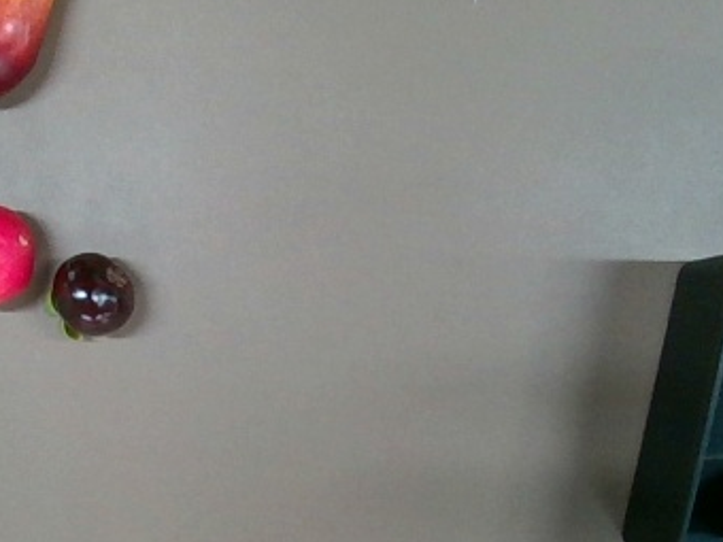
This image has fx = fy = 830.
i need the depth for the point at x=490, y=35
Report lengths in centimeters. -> 64.1 centimeters
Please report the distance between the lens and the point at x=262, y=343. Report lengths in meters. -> 0.627 meters
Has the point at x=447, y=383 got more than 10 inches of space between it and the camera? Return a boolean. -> true
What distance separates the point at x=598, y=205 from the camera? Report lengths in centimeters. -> 64.9 centimeters
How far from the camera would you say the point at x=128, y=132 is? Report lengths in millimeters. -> 617 millimeters
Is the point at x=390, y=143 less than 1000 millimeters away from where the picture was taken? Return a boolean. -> true
